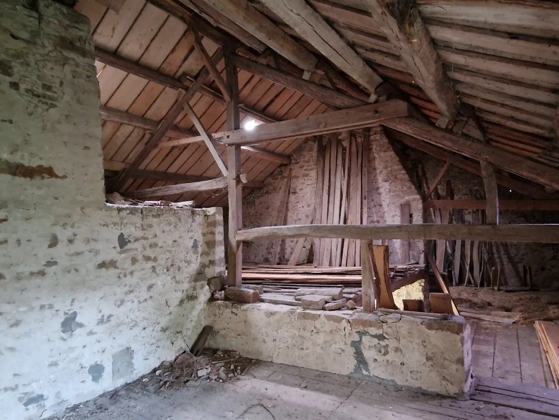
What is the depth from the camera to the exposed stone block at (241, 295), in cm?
412.9
